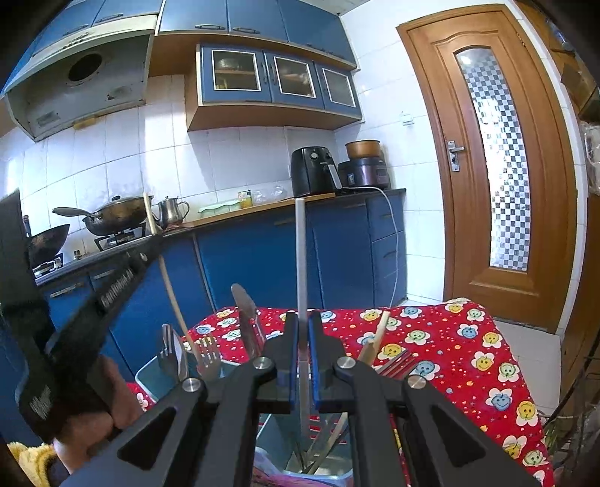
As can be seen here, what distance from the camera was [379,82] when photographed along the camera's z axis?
1.135m

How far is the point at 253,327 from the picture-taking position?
135 millimetres

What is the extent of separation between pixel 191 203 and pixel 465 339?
4.052 feet

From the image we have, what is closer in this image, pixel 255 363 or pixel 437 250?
pixel 255 363

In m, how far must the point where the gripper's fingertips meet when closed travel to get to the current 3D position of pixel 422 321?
0.294

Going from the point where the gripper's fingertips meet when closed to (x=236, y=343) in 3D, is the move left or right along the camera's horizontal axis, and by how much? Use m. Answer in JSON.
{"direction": "left", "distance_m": 0.115}

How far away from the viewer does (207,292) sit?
0.714 meters

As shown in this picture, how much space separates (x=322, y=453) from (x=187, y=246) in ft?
2.214

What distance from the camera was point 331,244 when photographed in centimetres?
102.1

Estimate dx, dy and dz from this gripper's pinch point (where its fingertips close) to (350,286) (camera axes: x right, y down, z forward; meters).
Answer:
(0.247, 0.093, 1.005)

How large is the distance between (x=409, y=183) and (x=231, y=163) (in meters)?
1.088

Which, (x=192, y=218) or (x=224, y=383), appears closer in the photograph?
(x=224, y=383)

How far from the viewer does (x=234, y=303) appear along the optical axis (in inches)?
30.30

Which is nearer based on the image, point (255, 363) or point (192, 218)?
point (255, 363)

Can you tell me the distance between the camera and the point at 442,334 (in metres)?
0.288

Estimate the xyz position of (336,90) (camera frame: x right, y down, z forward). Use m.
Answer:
(0.236, -1.102, 1.184)

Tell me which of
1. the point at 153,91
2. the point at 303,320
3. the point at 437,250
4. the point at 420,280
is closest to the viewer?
the point at 303,320

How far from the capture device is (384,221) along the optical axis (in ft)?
4.085

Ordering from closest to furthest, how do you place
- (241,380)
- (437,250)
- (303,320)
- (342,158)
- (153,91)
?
(241,380) < (303,320) < (153,91) < (437,250) < (342,158)

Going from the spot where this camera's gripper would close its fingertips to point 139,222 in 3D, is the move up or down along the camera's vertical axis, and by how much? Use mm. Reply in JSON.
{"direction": "up", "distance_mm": 187}

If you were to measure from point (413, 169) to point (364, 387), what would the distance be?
1469mm

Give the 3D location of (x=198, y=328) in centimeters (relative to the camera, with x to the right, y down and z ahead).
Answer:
(-21.2, 14.1, 42.9)

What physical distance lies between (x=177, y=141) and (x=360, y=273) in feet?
3.995

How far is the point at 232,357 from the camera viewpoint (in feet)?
1.097

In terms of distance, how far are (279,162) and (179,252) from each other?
3.157ft

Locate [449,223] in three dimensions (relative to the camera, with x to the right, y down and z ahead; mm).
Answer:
(871, -215, 1137)

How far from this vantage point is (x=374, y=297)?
4.205ft
